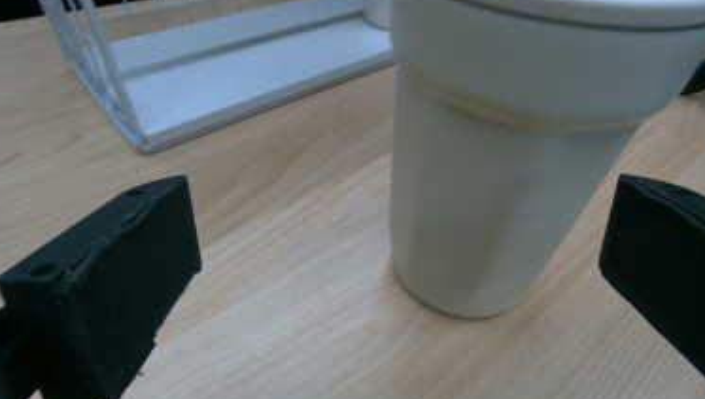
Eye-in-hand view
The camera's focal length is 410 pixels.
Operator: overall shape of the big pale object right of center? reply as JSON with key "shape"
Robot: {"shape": "tapered cylinder"}
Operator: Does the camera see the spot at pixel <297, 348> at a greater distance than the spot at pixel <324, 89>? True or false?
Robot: False.
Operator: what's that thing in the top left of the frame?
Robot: a white wire rack
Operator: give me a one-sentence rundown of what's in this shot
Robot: A large off-white cup stands on a light wood-grain surface between two black gripper fingers, with a white wire rack behind it.
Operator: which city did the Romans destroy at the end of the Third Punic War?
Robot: The Romans destroyed Carthage in 146 BC.
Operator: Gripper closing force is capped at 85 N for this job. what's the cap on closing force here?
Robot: 85 N
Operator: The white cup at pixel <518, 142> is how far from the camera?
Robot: 11.2 centimeters.
